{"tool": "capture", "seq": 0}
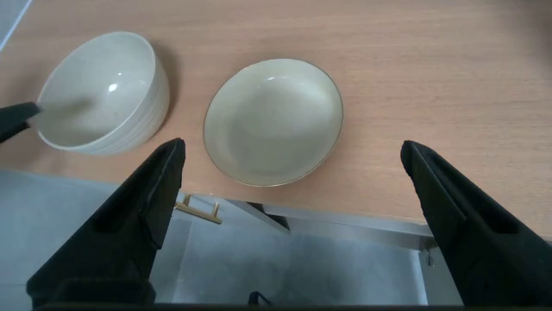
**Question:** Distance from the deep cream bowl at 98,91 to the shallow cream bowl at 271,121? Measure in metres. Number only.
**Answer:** 0.235

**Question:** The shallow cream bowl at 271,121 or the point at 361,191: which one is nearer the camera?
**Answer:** point at 361,191

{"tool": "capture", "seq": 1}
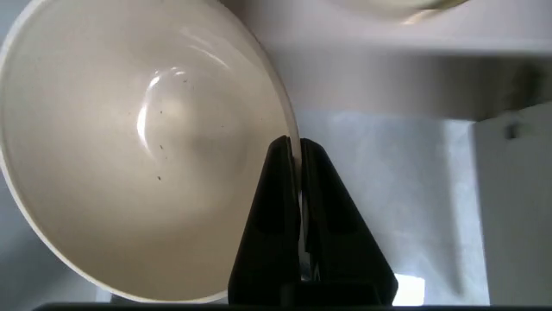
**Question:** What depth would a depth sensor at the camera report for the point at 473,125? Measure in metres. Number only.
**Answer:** 0.471

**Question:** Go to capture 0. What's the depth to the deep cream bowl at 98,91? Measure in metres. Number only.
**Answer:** 0.363

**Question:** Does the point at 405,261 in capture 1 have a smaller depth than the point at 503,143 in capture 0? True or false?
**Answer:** False

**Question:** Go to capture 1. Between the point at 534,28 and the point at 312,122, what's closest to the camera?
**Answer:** point at 534,28

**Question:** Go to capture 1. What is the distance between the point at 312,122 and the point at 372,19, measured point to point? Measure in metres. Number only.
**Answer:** 0.317

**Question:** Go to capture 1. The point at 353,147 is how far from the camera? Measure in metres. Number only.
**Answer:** 0.593

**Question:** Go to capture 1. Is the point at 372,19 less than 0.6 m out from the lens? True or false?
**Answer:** True

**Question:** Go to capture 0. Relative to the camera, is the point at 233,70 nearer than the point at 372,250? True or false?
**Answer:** True

